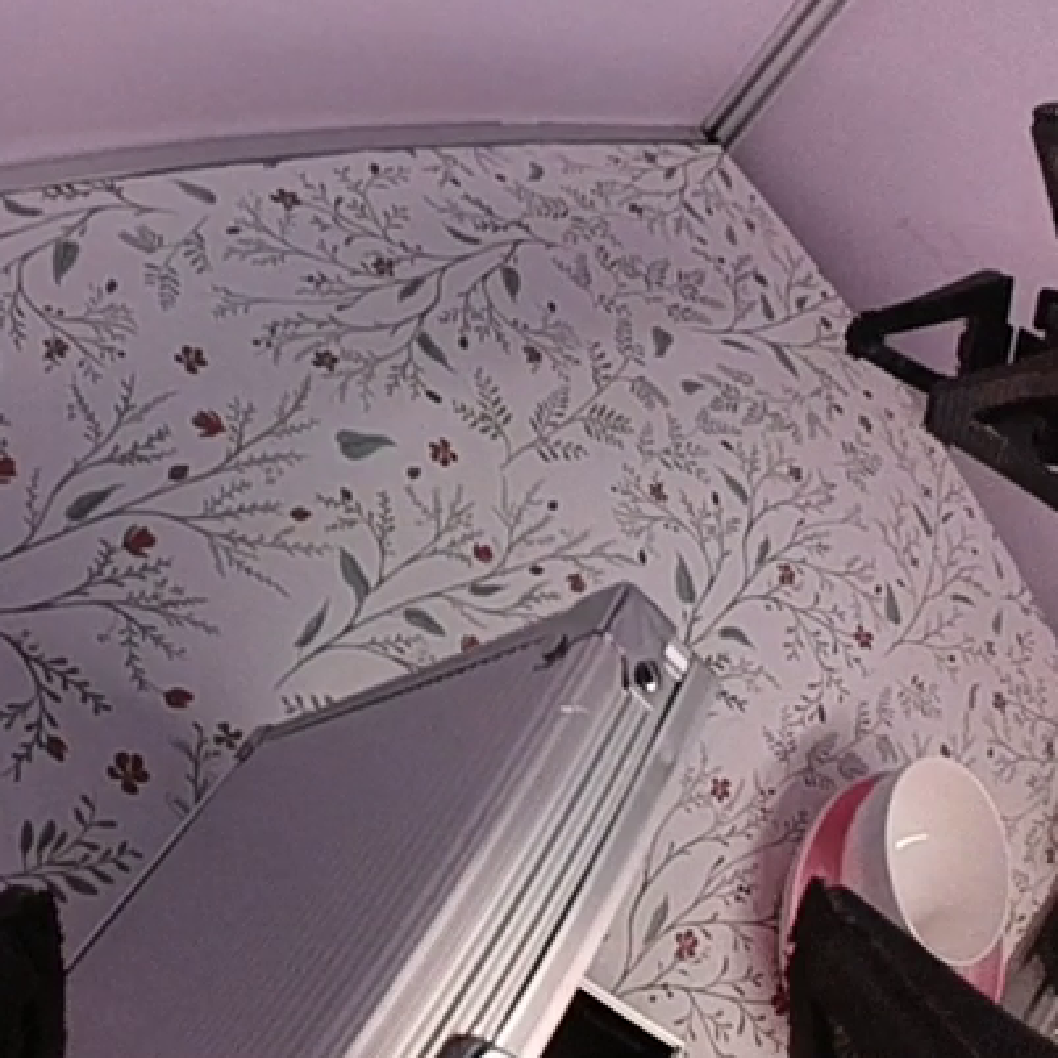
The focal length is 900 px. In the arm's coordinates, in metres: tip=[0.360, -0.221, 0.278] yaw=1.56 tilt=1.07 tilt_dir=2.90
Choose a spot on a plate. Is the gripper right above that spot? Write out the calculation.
Plate: at (827, 835)
Going straight down, the gripper lands at: (162, 978)
Gap right in the image ≈ 0.325 m
Gap up in the image ≈ 0.069 m
Image right, in the arm's axes = (cos(yaw), sin(yaw)) = (cos(1.56), sin(1.56)) = (0.011, 1.000)
Image up, in the arm's axes = (-sin(yaw), cos(yaw)) = (-1.000, 0.011)
Move = gap right × image right + gap up × image up = 0.325 × (0.011, 1.000) + 0.069 × (-1.000, 0.011) = (-0.065, 0.326) m
Goal = tip + move = (0.360, -0.221) + (-0.065, 0.326) = (0.295, 0.105) m
Length of the move = √((-0.065)² + 0.326²) = 0.332 m
Lined up (within 0.02 m)? 0.332 ≥ 0.02, so no
